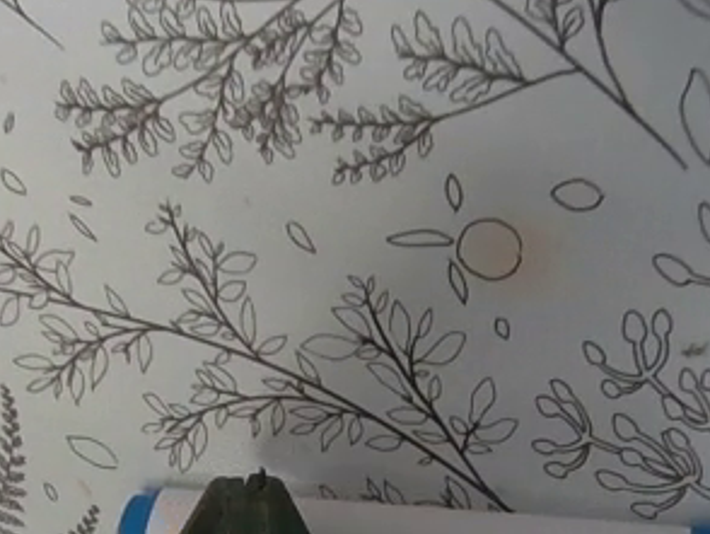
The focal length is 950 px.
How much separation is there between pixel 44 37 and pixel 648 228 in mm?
91

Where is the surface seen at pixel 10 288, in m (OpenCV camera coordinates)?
(-0.060, 0.004, 0.162)

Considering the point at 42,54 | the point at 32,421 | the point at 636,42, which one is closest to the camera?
the point at 636,42

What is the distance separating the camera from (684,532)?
0.461 feet

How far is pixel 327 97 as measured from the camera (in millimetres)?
136

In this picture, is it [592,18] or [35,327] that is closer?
[592,18]

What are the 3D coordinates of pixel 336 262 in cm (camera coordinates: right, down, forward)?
(-0.3, -0.1, 14.3)

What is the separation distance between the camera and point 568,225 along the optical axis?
13.3 cm

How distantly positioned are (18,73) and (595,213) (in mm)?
89

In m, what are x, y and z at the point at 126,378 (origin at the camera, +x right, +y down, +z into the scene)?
(-0.040, 0.019, 0.161)

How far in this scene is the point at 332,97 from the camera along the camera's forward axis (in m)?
0.14

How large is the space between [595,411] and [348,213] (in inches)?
1.80

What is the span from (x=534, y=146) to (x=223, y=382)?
2.46 inches

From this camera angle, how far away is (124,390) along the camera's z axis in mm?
162

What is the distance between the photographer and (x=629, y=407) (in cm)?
13.8

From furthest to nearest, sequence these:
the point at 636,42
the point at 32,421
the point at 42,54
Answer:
the point at 32,421
the point at 42,54
the point at 636,42

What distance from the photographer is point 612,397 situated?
13.9 cm

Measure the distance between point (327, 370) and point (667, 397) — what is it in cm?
5.0

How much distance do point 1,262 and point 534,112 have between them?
92 mm

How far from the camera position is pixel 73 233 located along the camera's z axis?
0.15 metres

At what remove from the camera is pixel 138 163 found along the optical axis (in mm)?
147

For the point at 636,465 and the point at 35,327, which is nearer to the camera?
the point at 636,465
